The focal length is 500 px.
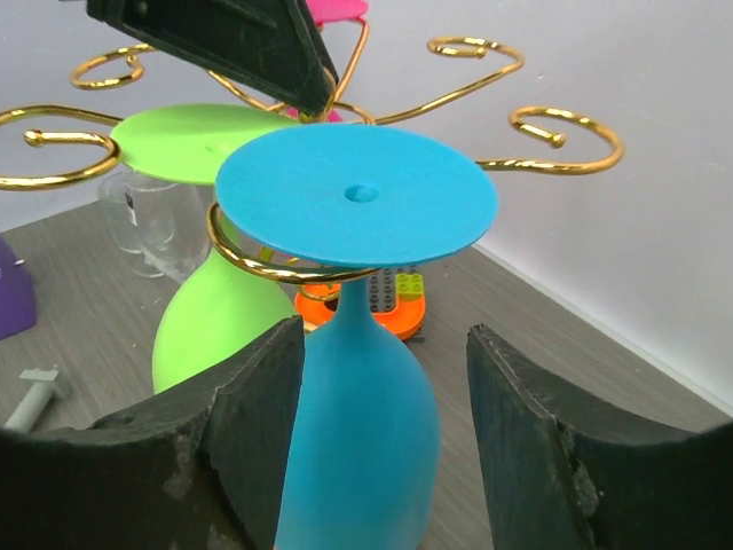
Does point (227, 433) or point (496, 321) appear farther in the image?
point (496, 321)

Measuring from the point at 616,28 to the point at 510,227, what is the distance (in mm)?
263

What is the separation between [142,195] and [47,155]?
1.523 feet

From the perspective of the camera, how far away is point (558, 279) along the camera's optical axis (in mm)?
614

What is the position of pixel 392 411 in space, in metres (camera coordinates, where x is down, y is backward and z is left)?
(0.048, -0.173, -0.009)

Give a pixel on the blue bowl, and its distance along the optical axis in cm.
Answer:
[361, 425], 16.8 cm

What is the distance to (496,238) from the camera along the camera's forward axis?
0.671 m

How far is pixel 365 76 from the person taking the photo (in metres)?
0.737

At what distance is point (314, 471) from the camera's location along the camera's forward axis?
170 mm

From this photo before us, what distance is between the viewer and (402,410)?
0.176 metres

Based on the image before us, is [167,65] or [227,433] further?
[167,65]

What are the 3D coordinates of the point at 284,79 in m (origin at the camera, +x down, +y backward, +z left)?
(-0.078, -0.198, 0.032)

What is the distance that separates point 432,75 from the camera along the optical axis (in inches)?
25.20

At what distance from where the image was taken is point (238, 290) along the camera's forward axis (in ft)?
0.715

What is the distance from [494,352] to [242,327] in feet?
0.434

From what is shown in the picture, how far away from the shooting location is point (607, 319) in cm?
57.7

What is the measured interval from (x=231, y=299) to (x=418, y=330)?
36.1cm
